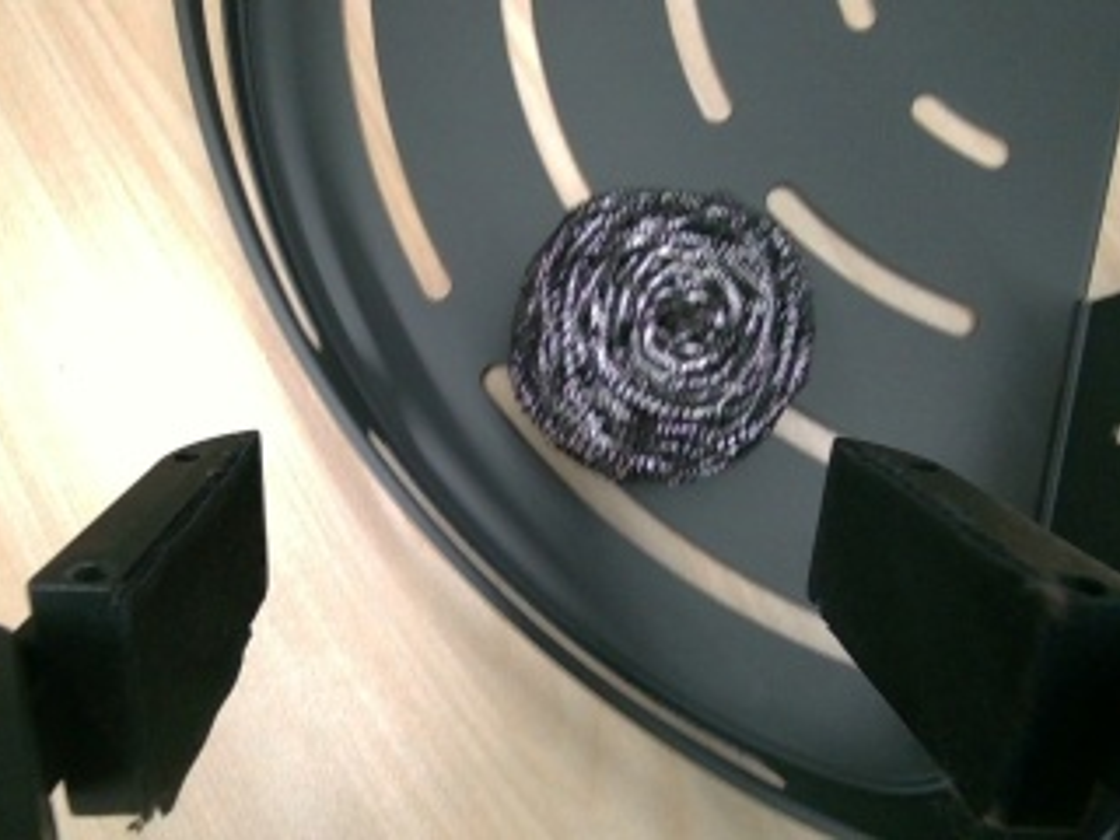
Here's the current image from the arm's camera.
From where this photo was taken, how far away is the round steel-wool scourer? Maybe 14.3 cm.
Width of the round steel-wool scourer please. Around 5.7 cm, I'd say.
